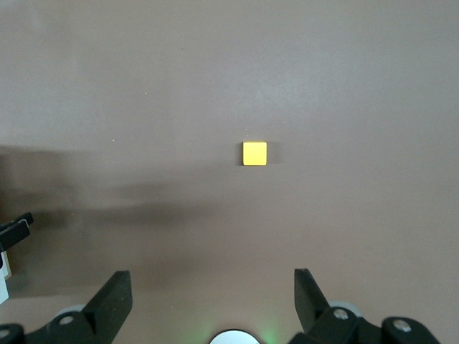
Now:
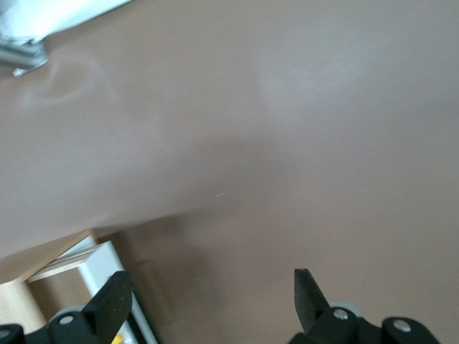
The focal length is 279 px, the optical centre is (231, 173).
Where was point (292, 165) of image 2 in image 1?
[181, 129]
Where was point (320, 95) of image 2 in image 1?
[217, 75]
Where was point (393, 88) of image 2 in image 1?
[275, 86]
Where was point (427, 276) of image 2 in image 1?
[272, 252]
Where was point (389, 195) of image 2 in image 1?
[256, 175]
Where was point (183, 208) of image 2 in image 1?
[77, 144]
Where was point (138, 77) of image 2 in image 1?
[62, 12]
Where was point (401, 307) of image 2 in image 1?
[247, 275]
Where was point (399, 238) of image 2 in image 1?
[257, 214]
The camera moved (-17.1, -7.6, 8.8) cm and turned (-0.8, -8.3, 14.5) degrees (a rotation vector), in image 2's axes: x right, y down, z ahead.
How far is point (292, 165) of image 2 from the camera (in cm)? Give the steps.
In image 1: (181, 129)
Lens distortion: small
With the camera's turn undone = (181, 129) rotated by (0.8, 8.3, -14.5) degrees = (212, 135)
Disparity in x = 212 - 292 = -80 px
Pixels from centre = 212 - 231 = -19 px
Depth = (focal length * move right - pixels from centre * move ahead) / disparity = (279 * (-17.1) - (-19) * 8.8) / (-80) = (-4770.9 - (-167.2)) / (-80) = -4603.7 / (-80) = 57.5 cm
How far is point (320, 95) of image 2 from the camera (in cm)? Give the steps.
In image 1: (217, 75)
Lens distortion: small
With the camera's turn undone = (217, 75) rotated by (0.8, 8.3, -14.5) degrees = (232, 73)
Disparity in x = 232 - 320 = -88 px
Pixels from centre = 232 - 231 = 1 px
Depth = (focal length * move right - pixels from centre * move ahead) / disparity = (279 * (-17.1) - 1 * 8.8) / (-88) = (-4770.9 - 8.8) / (-88) = -4779.7 / (-88) = 54.3 cm
